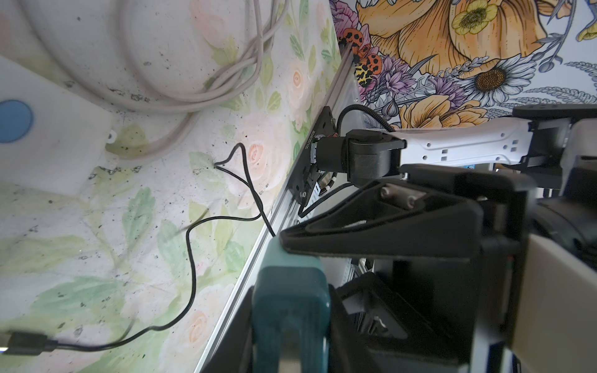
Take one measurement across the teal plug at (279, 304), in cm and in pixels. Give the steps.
Physical size ≈ 2.6 cm
Endpoints: (251, 304), (330, 304)
Size in the image = 330 - 251 = 79 px
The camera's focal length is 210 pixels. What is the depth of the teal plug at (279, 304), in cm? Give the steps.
Distance = focal length × physical size / size in the image = 210 × 2.6 / 79 = 6.9 cm
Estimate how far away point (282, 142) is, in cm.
32.8
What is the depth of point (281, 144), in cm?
32.7
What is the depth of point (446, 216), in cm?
8.1
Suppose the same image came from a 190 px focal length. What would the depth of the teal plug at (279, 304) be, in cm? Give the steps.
Distance = focal length × physical size / size in the image = 190 × 2.6 / 79 = 6.3 cm
